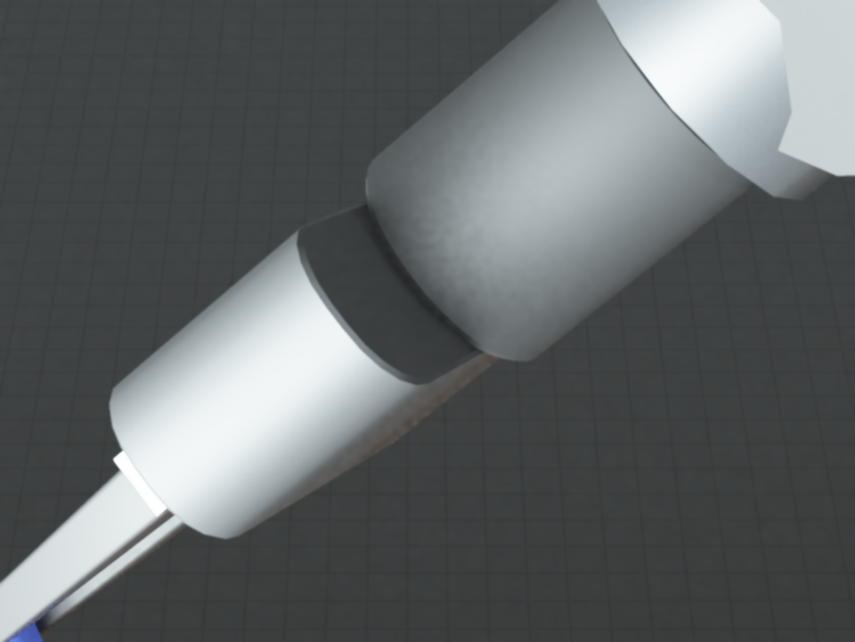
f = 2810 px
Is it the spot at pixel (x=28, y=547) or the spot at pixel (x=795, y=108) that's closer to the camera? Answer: the spot at pixel (x=795, y=108)
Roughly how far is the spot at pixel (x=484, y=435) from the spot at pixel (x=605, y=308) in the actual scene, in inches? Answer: 9.4 inches
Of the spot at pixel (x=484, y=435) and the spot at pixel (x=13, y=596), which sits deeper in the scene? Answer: the spot at pixel (x=484, y=435)
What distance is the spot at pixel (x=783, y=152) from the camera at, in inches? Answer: 22.8 inches
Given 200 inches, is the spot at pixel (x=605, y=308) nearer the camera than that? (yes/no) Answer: yes
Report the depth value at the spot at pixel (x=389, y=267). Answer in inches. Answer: 23.9 inches
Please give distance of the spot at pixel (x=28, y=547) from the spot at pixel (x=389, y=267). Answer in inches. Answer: 80.5 inches
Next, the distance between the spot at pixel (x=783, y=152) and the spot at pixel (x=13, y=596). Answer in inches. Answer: 8.1 inches
